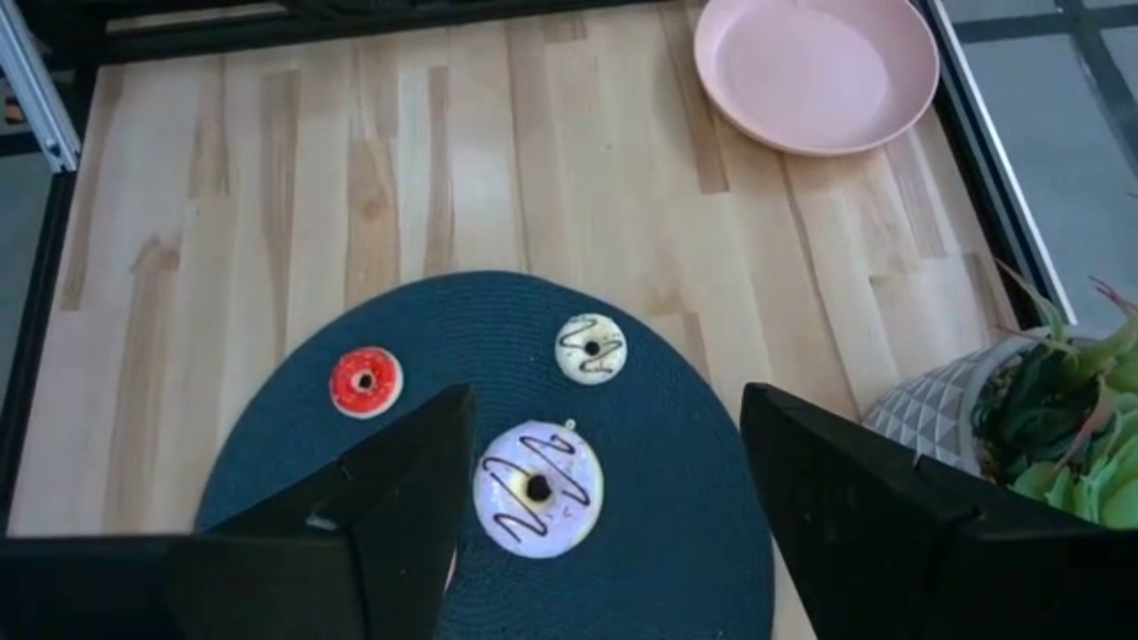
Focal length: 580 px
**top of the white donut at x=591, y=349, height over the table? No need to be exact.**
2 cm.

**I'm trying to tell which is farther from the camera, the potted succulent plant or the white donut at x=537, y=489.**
The white donut.

